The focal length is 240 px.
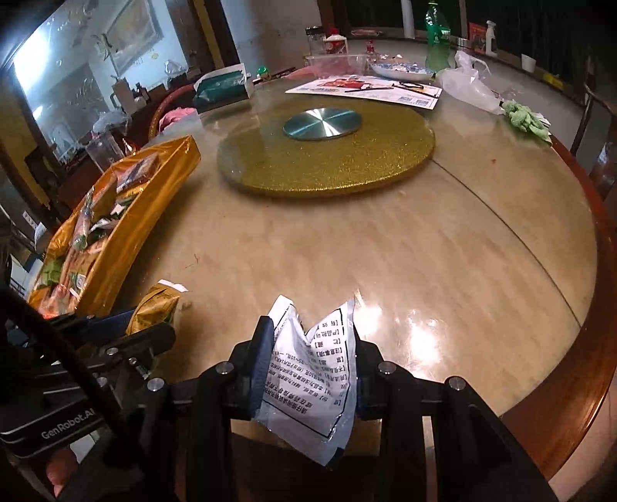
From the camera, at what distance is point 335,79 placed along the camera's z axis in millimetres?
460

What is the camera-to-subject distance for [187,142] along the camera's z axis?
253mm

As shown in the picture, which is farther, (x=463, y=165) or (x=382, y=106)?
(x=382, y=106)

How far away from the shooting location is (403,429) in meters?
0.05

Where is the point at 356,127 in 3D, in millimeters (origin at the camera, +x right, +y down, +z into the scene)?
(68, -179, 279)

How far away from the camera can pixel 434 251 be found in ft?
0.59

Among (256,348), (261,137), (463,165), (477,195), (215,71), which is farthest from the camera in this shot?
(215,71)

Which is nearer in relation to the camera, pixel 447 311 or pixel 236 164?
pixel 447 311

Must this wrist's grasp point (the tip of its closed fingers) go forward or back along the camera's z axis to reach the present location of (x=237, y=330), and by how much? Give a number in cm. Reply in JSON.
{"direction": "forward", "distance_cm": 4.4}

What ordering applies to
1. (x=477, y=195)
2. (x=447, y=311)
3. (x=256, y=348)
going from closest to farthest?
(x=256, y=348)
(x=447, y=311)
(x=477, y=195)

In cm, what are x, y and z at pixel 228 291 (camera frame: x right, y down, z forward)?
(-6.6, 2.6, 19.5)

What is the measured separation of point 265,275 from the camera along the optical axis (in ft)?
0.65

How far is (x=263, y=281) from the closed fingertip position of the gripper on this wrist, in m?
0.08

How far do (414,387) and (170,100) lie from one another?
5.215 feet

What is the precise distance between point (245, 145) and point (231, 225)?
0.15 m

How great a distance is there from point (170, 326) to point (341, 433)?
0.11m

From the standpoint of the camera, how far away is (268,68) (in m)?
1.40

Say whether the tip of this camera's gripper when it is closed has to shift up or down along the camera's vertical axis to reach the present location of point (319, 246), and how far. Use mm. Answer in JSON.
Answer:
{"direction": "up", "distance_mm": 49}

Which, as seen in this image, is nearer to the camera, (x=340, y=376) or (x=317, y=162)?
(x=340, y=376)

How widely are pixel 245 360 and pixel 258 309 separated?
0.10 m

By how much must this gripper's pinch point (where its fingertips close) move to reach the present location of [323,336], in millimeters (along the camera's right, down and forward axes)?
(7, -1, -19)

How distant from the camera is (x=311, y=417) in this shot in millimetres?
86

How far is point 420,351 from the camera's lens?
0.14m

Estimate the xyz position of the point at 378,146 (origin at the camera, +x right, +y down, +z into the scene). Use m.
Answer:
(0.087, -0.136, 0.251)

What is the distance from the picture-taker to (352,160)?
241 mm

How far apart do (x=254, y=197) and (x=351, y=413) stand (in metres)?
0.24

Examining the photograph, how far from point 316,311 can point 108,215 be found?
0.27 metres
